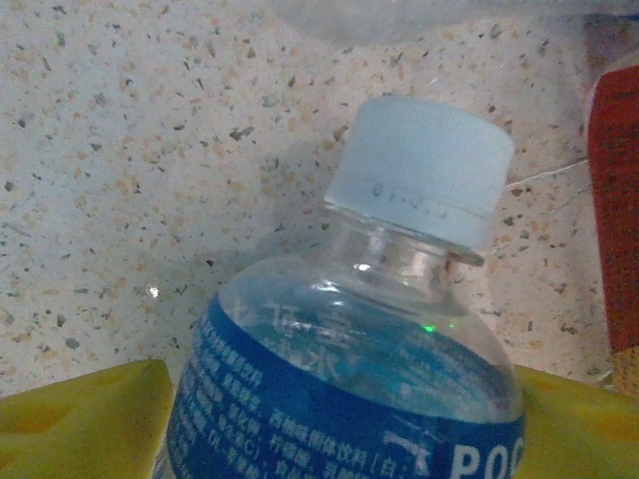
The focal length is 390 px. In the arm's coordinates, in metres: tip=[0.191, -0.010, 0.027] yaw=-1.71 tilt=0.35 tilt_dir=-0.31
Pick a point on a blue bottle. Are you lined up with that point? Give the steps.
Blue bottle: at (349, 399)
Going straight down, the gripper lands at: (321, 350)
Error right in the picture ≈ 0.002 m
Error up in the picture ≈ 0.016 m (measured in the arm's xy plane; from this camera angle, the point appears below the landing spot)
Picture right, in the arm's axes = (cos(yaw), sin(yaw)) = (cos(-1.71), sin(-1.71)) = (-0.139, -0.990)
Picture up, in the arm's axes = (-sin(yaw), cos(yaw)) = (0.990, -0.139)
Move = error right * picture right + error up * picture up = 0.002 * (-0.139, -0.990) + 0.016 * (0.990, -0.139) = (0.016, -0.004) m
Target = tip + move = (0.191, -0.010) + (0.016, -0.004) = (0.207, -0.014) m
Length of the move = sqrt(0.016^2 + (-0.004)^2) = 0.016 m
Lined up (within 0.02 m)? 0.016 < 0.02, so yes
